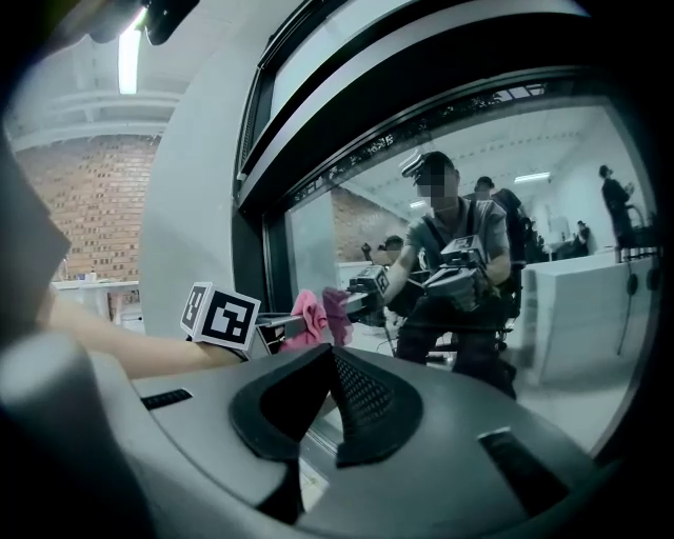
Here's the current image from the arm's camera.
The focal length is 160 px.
camera distance pixel (220, 145) minus pixel (308, 161) (centimetres): 12.0
pixel (249, 224) z distance from camera (centimetres): 45.4
lens-to-pixel (279, 143) distance (centimetres): 23.2
pixel (249, 224) → pixel (263, 333) length (centimetres): 37.8
viewer distance to pixel (297, 125) (centimetres): 19.3
measured depth of pixel (263, 333) (centimetres): 20.1
distance between pixel (268, 263) and pixel (297, 125) (centimetres): 38.7
pixel (308, 161) / pixel (279, 143) distance (centimetres): 6.2
